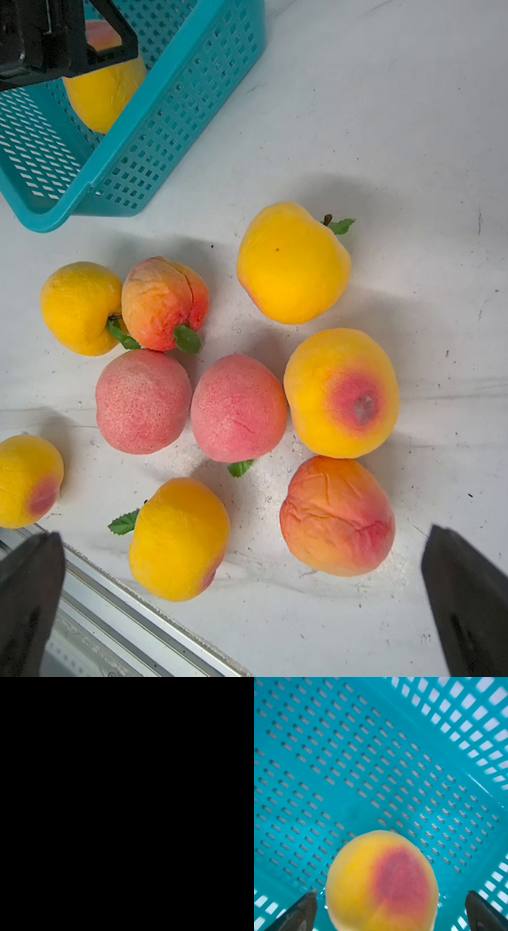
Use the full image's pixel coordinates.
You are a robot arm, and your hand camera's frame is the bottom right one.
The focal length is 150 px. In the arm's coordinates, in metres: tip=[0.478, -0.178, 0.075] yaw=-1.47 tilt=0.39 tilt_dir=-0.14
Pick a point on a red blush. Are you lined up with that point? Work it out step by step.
Red blush: pixel (381, 887)
Spot straight below the gripper: (387, 898)
Error right in the image ~ -0.005 m
Error up in the image ~ 0.014 m
Image right, in the arm's axes = (cos(yaw), sin(yaw)) = (cos(-1.47), sin(-1.47)) = (0.101, -0.995)
Image up, in the arm's axes = (-sin(yaw), cos(yaw)) = (0.995, 0.101)
Move = error right * image right + error up * image up = -0.005 * (0.101, -0.995) + 0.014 * (0.995, 0.101) = (0.013, 0.006) m
New position = tip + move = (0.478, -0.178) + (0.013, 0.006) = (0.491, -0.172) m
Distance to move = sqrt(0.013**2 + 0.006**2) = 0.014 m
Lined up (within 0.02 m)? 0.014 < 0.02, so yes
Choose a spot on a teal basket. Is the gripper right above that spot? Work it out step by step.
Teal basket: pixel (327, 770)
Spot straight below the gripper: (387, 898)
Error right in the image ~ -0.049 m
Error up in the image ~ 0.082 m
Image right, in the arm's axes = (cos(yaw), sin(yaw)) = (cos(-1.47), sin(-1.47)) = (0.101, -0.995)
Image up, in the arm's axes = (-sin(yaw), cos(yaw)) = (0.995, 0.101)
Move = error right * image right + error up * image up = -0.049 * (0.101, -0.995) + 0.082 * (0.995, 0.101) = (0.077, 0.057) m
New position = tip + move = (0.478, -0.178) + (0.077, 0.057) = (0.555, -0.121) m
Distance to move = sqrt(0.077**2 + 0.057**2) = 0.096 m
Lined up (within 0.02 m)? 0.096 >= 0.02, so no
